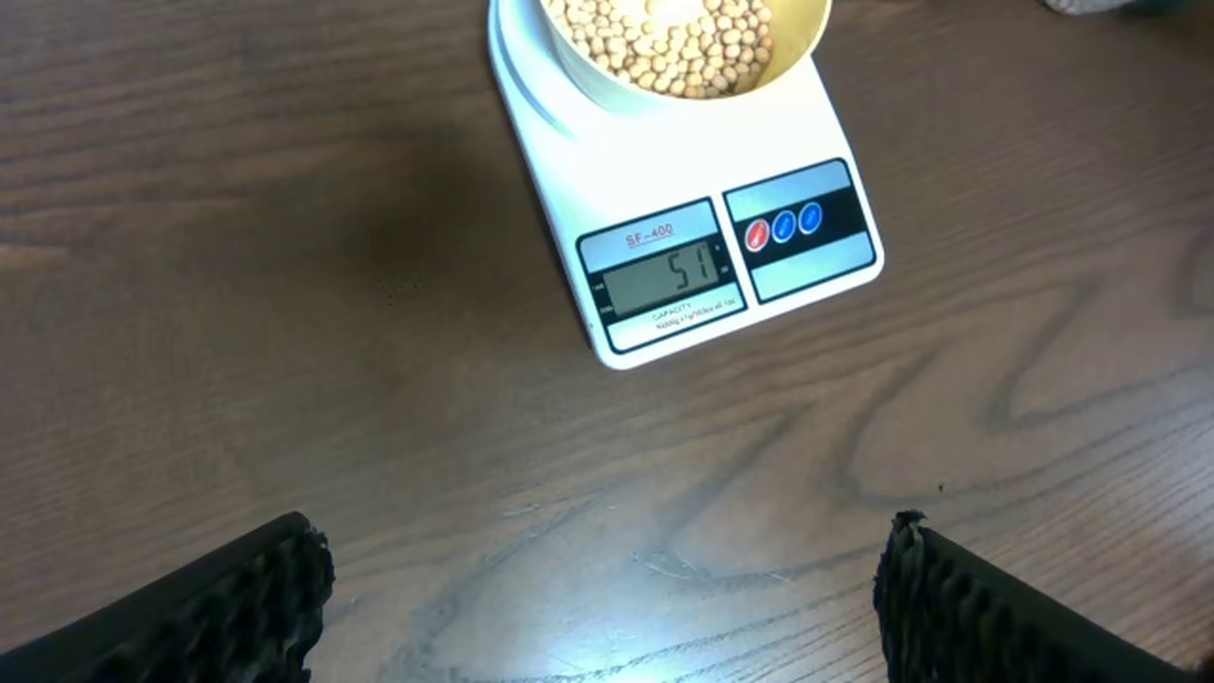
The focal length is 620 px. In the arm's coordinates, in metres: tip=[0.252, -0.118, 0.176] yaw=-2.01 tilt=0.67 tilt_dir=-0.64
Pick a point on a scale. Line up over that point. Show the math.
Scale: at (706, 205)
Going straight down, the gripper lands at: (542, 498)
Offset right in the picture: about 0.069 m
Offset up in the picture: about 0.132 m
Picture right, in the arm's axes = (cos(yaw), sin(yaw)) = (cos(-2.01), sin(-2.01)) = (-0.425, -0.905)
Picture up, in the arm's axes = (-sin(yaw), cos(yaw)) = (0.905, -0.425)
Move = offset right * picture right + offset up * picture up = 0.069 * (-0.425, -0.905) + 0.132 * (0.905, -0.425) = (0.090, -0.119) m
New position = tip + move = (0.252, -0.118) + (0.090, -0.119) = (0.342, -0.237) m
Length of the move = sqrt(0.090^2 + (-0.119)^2) = 0.149 m
Lined up before moving (within 0.02 m)? 0.149 >= 0.02, so no
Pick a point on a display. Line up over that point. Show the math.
Display: at (676, 274)
Going straight down, the gripper lands at: (542, 498)
Offset right in the picture: about 0.056 m
Offset up in the picture: about 0.099 m
Picture right, in the arm's axes = (cos(yaw), sin(yaw)) = (cos(-2.01), sin(-2.01)) = (-0.425, -0.905)
Picture up, in the arm's axes = (-sin(yaw), cos(yaw)) = (0.905, -0.425)
Move = offset right * picture right + offset up * picture up = 0.056 * (-0.425, -0.905) + 0.099 * (0.905, -0.425) = (0.066, -0.093) m
New position = tip + move = (0.252, -0.118) + (0.066, -0.093) = (0.318, -0.211) m
Length of the move = sqrt(0.066^2 + (-0.093)^2) = 0.114 m
Lined up before moving (within 0.02 m)? 0.114 >= 0.02, so no
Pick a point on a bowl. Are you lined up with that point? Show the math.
Bowl: at (600, 88)
Going straight down, the gripper lands at: (542, 498)
Offset right in the picture: about 0.014 m
Offset up in the picture: about 0.157 m
Picture right, in the arm's axes = (cos(yaw), sin(yaw)) = (cos(-2.01), sin(-2.01)) = (-0.425, -0.905)
Picture up, in the arm's axes = (-sin(yaw), cos(yaw)) = (0.905, -0.425)
Move = offset right * picture right + offset up * picture up = 0.014 * (-0.425, -0.905) + 0.157 * (0.905, -0.425) = (0.136, -0.079) m
New position = tip + move = (0.252, -0.118) + (0.136, -0.079) = (0.388, -0.197) m
Length of the move = sqrt(0.136^2 + (-0.079)^2) = 0.157 m
Lined up (within 0.02 m)? 0.157 >= 0.02, so no
